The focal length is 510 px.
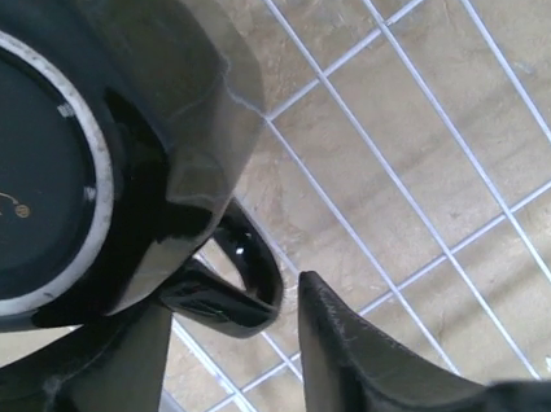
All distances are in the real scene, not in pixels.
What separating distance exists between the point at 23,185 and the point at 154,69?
3.2 centimetres

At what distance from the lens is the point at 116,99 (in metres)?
0.085

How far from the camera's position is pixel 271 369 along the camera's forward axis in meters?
0.267

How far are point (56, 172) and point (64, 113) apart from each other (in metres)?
0.011

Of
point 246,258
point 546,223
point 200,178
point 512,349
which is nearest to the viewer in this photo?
point 200,178

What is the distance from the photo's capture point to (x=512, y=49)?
218 mm

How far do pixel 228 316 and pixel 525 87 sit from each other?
17.1 cm

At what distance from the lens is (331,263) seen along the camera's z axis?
24.8 centimetres

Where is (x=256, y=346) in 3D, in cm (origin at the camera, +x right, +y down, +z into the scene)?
(-1.0, 7.3, 26.2)

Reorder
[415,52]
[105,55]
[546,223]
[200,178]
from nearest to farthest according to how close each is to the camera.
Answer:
[105,55] → [200,178] → [415,52] → [546,223]

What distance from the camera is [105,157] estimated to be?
8.6 centimetres

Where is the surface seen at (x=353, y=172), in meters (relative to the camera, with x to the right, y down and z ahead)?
(0.036, -0.015, 0.235)

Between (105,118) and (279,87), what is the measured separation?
0.485 ft

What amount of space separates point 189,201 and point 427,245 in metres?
0.171

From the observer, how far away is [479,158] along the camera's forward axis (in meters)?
0.232

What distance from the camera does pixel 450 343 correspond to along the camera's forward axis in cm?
26.1

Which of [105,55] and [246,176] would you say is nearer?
[105,55]

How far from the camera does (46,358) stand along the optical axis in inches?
3.22

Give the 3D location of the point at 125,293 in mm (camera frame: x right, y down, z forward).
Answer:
(-30, 17, 99)

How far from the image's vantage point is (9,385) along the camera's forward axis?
69mm

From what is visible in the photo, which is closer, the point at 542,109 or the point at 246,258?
the point at 246,258

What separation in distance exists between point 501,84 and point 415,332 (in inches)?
4.98

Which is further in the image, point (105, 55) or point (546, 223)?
point (546, 223)
